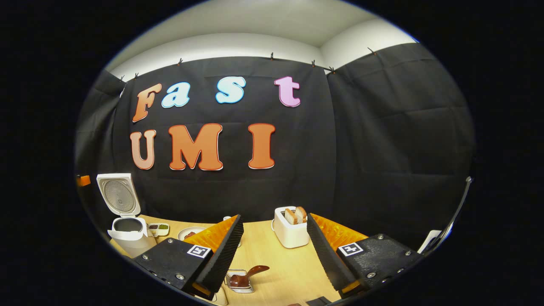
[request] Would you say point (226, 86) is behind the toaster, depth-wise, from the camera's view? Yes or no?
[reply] yes
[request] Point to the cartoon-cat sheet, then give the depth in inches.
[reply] can't see any cartoon-cat sheet
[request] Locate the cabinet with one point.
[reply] not in the image
